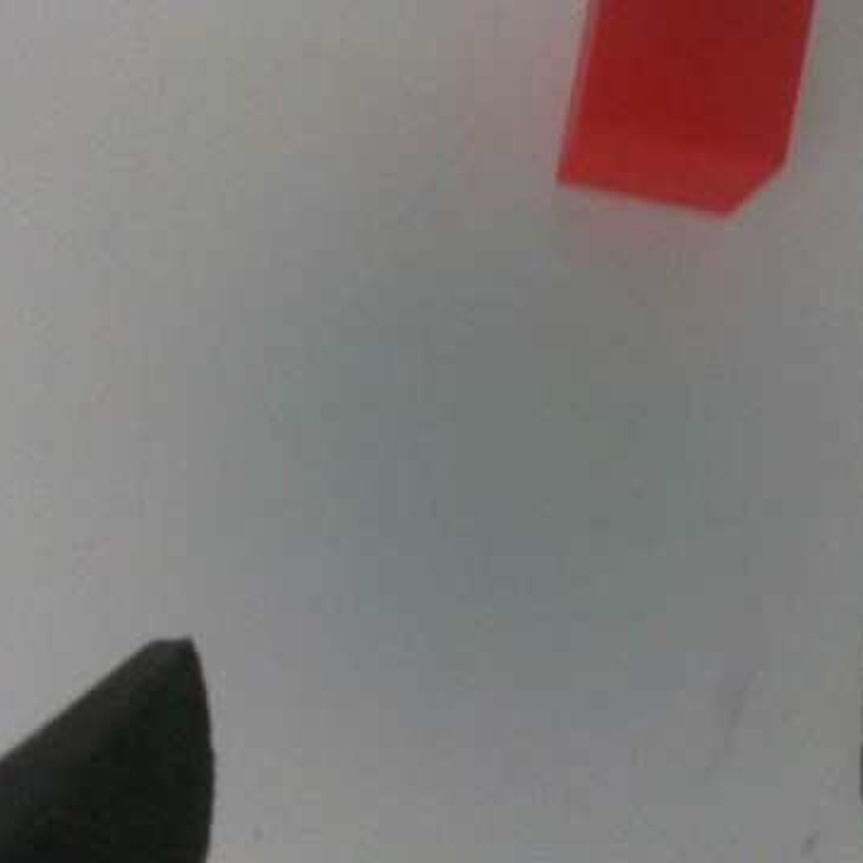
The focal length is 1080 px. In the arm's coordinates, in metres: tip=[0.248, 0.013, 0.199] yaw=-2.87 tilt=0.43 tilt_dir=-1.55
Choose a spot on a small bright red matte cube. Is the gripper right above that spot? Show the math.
Small bright red matte cube: pixel (684, 101)
Spot straight below the gripper: (461, 580)
Gap right in the image ≈ 0.052 m
Gap up in the image ≈ 0.112 m
Image right, in the arm's axes = (cos(yaw), sin(yaw)) = (cos(-2.87), sin(-2.87)) = (-0.963, -0.268)
Image up, in the arm's axes = (-sin(yaw), cos(yaw)) = (0.268, -0.963)
Move = gap right × image right + gap up × image up = 0.052 × (-0.963, -0.268) + 0.112 × (0.268, -0.963) = (-0.020, -0.122) m
Goal = tip + move = (0.248, 0.013) + (-0.020, -0.122) = (0.228, -0.109) m
Distance to move = √((-0.020)² + (-0.122)²) = 0.124 m
Lined up (within 0.02 m)? 0.124 ≥ 0.02, so no
